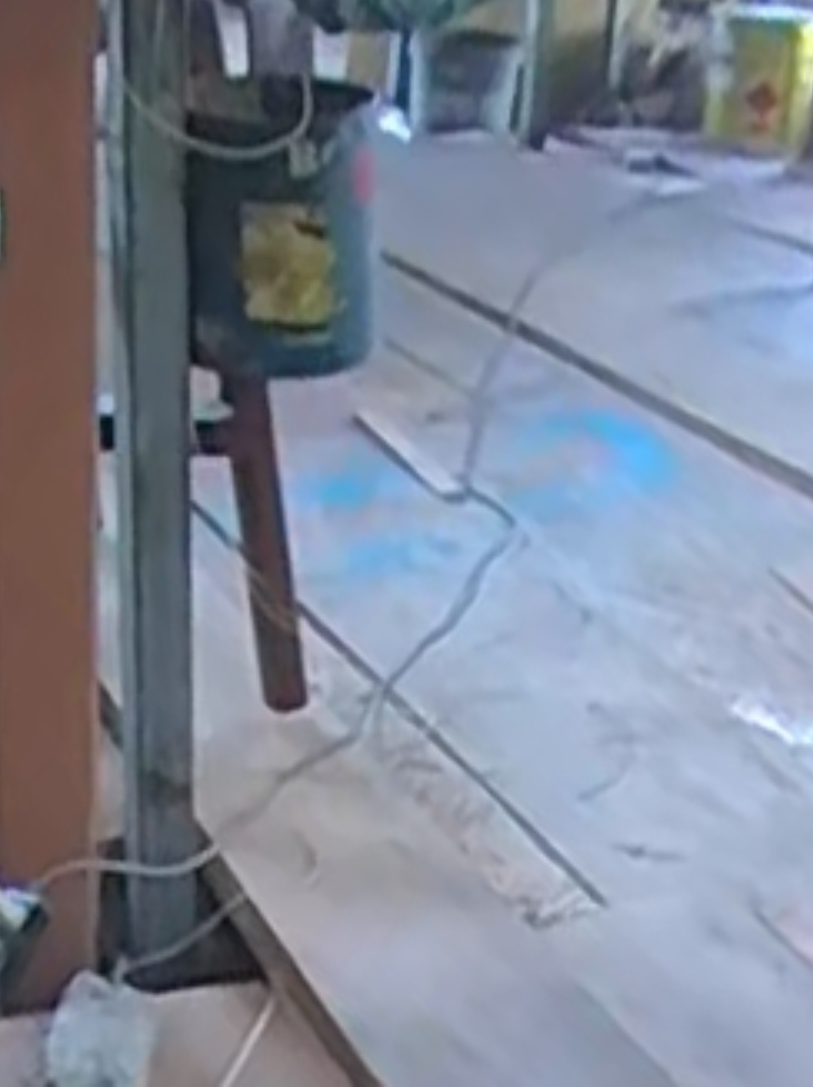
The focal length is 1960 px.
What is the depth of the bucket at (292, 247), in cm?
152.9
